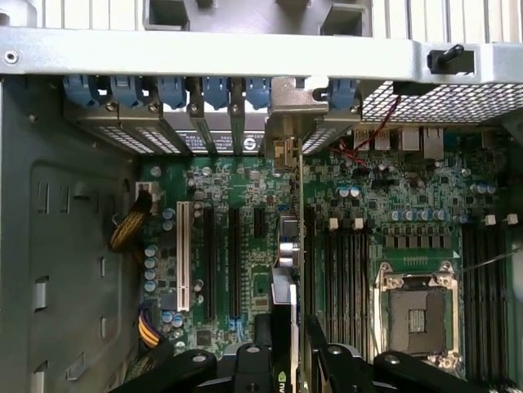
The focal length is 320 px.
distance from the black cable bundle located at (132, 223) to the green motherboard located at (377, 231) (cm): 19.6
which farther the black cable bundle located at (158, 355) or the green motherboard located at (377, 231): green motherboard
